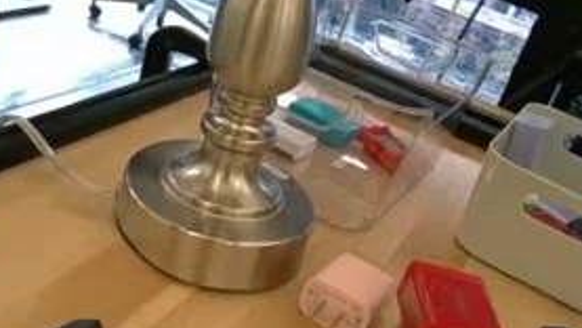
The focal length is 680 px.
The span of the pink charger at <345, 293> from edge to edge is 1.6 inches.
Seen from the camera, the pink charger at <345, 293> lies at a depth of 15.5 inches.
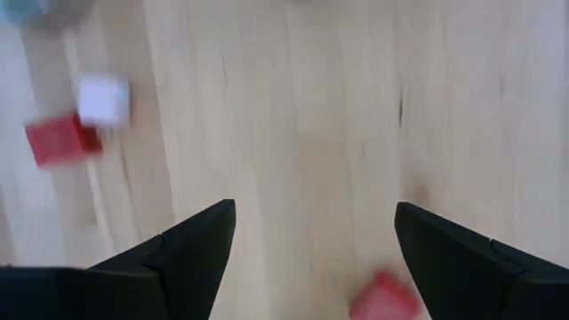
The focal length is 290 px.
The span of the red charger block at <62, 140> from edge to edge is 1.7 inches.
Seen from the camera, the white plug-in charger block at <103, 88> lies at a depth of 10.7 inches.
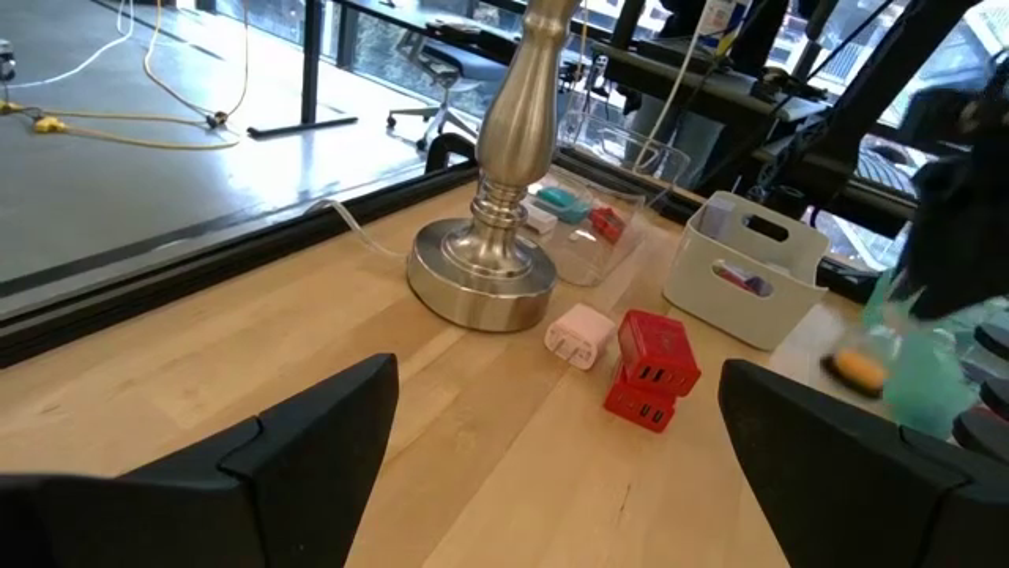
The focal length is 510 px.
The span of the red block at <656, 352> from edge to edge is 2.1 inches.
Seen from the camera, the red block at <656, 352> lies at a depth of 13.6 inches.
